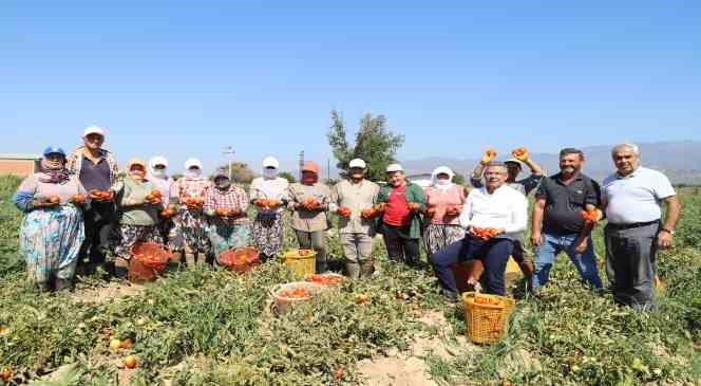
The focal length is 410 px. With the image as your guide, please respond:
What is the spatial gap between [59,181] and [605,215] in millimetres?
5829

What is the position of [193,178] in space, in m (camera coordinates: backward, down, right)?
(-5.59, -0.20, -2.16)

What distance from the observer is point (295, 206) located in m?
5.47

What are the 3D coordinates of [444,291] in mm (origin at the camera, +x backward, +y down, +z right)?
(-4504, 1089, 1048)

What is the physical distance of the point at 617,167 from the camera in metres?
3.92

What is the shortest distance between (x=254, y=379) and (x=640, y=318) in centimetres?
351

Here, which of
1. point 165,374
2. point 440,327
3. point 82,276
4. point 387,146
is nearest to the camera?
point 165,374

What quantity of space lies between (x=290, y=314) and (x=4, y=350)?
7.07ft

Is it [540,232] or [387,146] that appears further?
[387,146]

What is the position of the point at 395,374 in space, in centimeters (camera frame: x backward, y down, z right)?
(-327, 146, 36)

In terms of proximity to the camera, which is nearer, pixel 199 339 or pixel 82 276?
pixel 199 339

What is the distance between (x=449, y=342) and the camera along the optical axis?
3.74m

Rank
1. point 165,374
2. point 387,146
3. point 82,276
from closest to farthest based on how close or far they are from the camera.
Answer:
point 165,374, point 82,276, point 387,146

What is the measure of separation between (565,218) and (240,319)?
3377 mm

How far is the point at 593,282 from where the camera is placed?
14.5 feet

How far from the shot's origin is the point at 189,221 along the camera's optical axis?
549 cm

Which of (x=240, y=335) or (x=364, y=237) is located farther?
(x=364, y=237)

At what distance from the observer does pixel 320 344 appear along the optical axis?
10.8 ft

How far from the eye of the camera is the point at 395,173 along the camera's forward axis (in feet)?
17.7

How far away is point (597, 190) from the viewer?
4.24 metres

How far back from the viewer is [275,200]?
527 cm

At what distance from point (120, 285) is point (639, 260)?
589 centimetres

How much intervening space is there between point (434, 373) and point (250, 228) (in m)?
3.35
